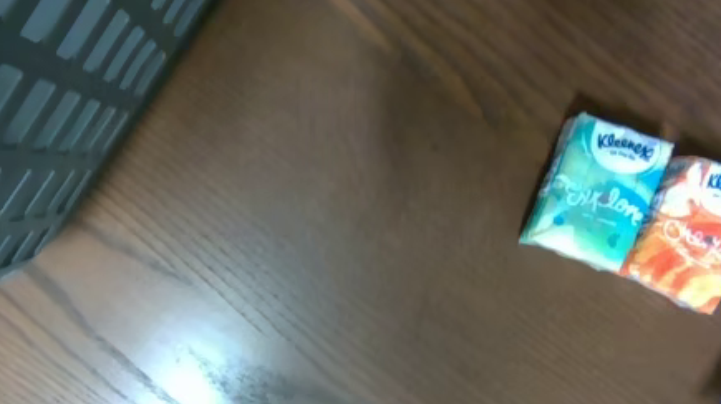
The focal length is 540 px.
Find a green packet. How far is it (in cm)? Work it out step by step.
Location: (610, 159)
Opposite edges: (572, 258), (621, 126)
Apparent span = √((621 − 572)² + (258 − 126)²) = 141 px
Physical span ≈ 7.3 cm
Depth = focal length × physical span ÷ apparent span = 540 × 7.3 ÷ 141 = 28.0 cm
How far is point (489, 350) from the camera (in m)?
0.325
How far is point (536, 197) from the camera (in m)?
0.315
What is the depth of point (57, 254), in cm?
33.5
